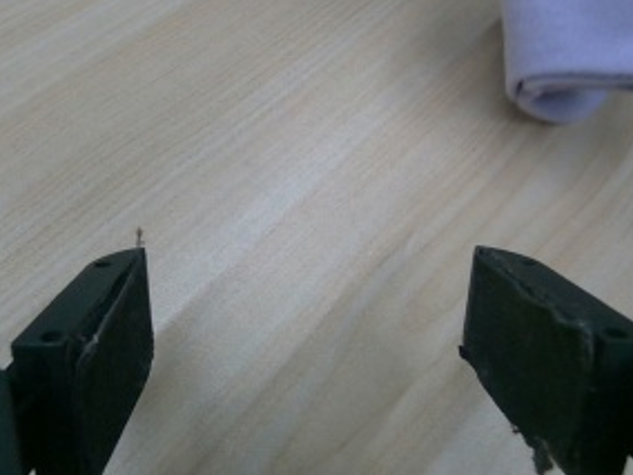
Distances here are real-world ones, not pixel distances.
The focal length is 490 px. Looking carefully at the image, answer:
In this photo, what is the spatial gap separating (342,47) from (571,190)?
85 millimetres

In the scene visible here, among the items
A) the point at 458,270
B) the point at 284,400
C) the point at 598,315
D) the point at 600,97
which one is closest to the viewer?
the point at 598,315

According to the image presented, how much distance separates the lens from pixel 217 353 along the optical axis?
115 mm

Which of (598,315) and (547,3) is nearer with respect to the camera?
(598,315)

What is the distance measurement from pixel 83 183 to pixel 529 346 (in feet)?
0.375

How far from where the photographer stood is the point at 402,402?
0.117 metres

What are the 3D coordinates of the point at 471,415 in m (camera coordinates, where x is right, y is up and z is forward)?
(0.036, -0.042, 0.118)

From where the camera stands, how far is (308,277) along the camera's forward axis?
12.7 centimetres

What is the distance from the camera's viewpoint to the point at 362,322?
0.406 feet

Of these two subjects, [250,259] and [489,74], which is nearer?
[250,259]

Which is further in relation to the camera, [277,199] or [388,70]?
[388,70]

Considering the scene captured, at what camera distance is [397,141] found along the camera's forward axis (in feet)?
0.495

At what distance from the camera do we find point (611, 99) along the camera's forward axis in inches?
6.76

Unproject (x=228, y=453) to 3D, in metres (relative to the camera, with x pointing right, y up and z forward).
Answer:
(-0.020, -0.048, 0.105)

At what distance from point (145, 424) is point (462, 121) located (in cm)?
12.7

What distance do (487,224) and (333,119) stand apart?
0.055 m

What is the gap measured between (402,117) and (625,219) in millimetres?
72

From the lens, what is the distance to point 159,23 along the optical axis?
0.519ft

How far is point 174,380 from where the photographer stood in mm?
110

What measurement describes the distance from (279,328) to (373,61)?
0.097 metres

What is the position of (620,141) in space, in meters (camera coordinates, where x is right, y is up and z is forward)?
(0.097, 0.031, 0.164)

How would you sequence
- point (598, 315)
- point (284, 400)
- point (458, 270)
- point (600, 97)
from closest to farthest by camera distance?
point (598, 315) → point (284, 400) → point (458, 270) → point (600, 97)

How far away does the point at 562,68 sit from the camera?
0.132m
